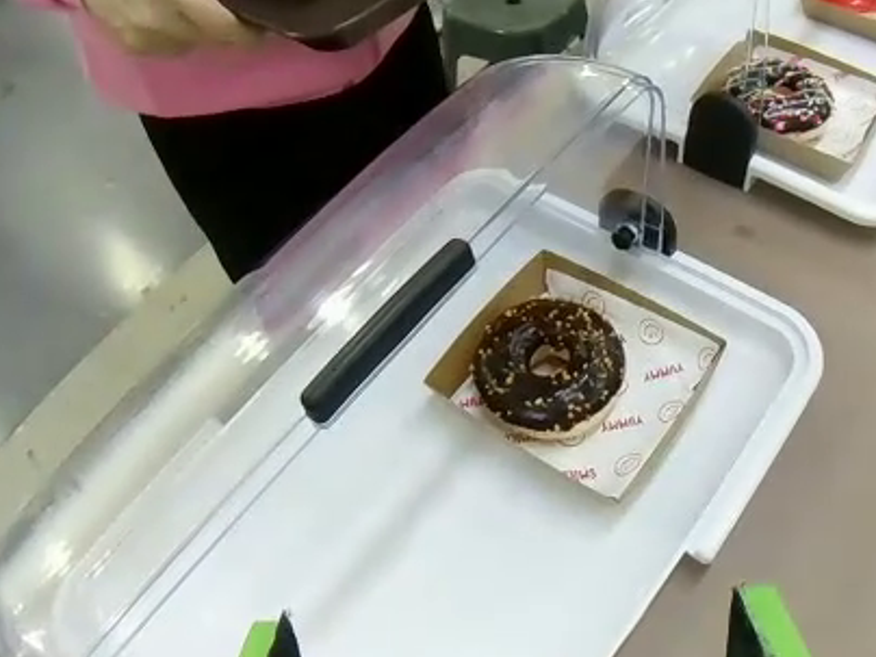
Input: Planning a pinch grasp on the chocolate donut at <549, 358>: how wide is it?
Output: 0.091 m
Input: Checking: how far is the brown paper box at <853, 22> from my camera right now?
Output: 0.660 m
